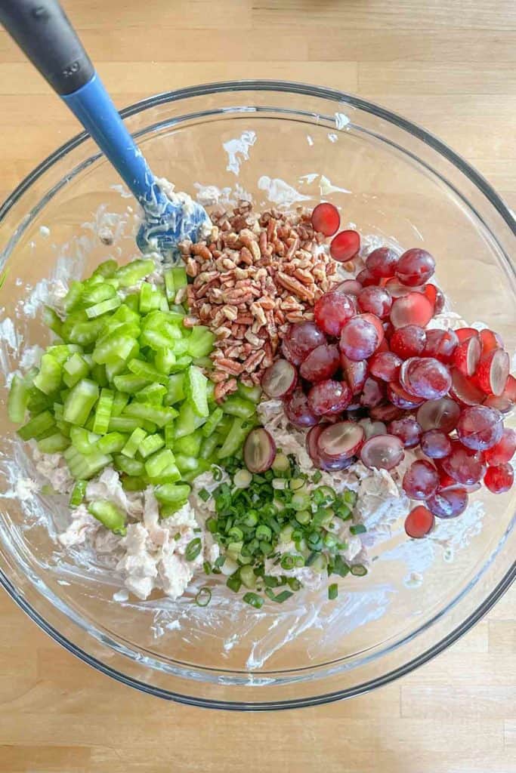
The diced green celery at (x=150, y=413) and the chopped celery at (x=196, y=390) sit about 22 mm from each other.
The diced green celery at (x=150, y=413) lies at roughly 408 mm from the camera.
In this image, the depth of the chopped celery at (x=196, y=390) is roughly 410 mm.
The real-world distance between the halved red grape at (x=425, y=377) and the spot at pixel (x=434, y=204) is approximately 108 mm.
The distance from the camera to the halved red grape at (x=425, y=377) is 387 mm.
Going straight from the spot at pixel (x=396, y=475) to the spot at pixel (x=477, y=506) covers 50 mm.
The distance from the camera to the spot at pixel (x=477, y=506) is 439 mm.
